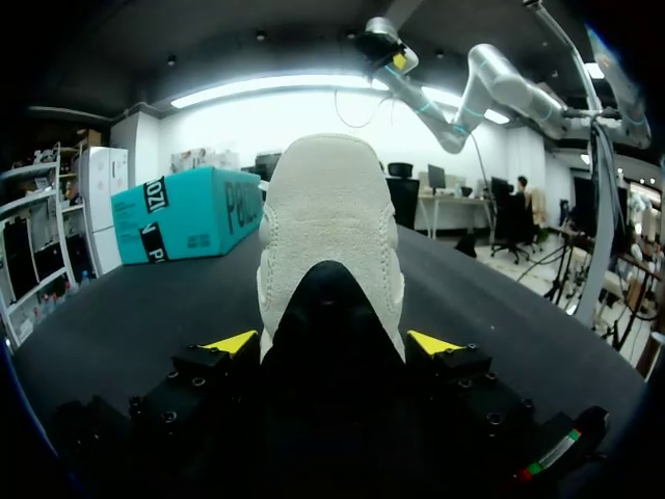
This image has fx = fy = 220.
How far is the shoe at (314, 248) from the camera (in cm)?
10.4
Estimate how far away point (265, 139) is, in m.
2.818
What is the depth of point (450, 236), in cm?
352.0
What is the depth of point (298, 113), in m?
2.765
